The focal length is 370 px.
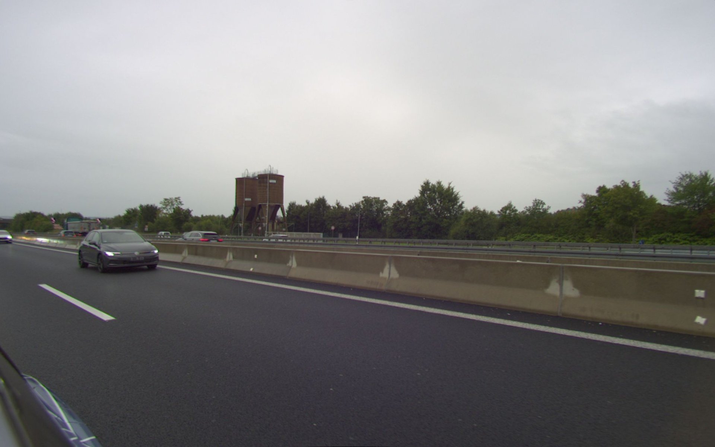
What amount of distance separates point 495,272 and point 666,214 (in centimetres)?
6589

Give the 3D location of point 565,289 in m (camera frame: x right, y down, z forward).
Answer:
(3.51, 1.08, 6.12)

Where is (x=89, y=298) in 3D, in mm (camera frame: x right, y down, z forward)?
(-5748, 1616, 8143)

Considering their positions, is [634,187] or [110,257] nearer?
[110,257]

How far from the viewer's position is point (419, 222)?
72.2m

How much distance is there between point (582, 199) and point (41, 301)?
77966 mm

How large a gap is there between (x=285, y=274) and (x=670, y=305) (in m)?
8.49

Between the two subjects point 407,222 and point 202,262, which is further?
point 407,222

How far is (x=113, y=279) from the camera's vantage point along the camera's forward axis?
1116 centimetres

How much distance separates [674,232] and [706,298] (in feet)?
213

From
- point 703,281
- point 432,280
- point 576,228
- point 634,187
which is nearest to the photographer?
point 703,281

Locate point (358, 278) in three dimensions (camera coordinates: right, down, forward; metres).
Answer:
(0.16, 1.33, 8.96)

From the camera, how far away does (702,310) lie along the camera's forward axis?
4.98 m

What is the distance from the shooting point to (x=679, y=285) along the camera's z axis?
5.14m

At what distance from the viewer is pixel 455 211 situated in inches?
2654

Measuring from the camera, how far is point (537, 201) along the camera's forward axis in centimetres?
7585

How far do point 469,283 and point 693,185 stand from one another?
65129mm

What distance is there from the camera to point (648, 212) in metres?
40.9

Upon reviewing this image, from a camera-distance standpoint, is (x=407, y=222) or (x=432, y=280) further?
(x=407, y=222)

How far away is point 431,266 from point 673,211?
64791 millimetres

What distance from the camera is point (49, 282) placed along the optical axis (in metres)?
10.6

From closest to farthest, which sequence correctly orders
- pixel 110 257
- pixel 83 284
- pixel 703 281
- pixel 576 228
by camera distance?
pixel 703 281 → pixel 83 284 → pixel 110 257 → pixel 576 228

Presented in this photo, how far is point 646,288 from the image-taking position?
17.8 feet
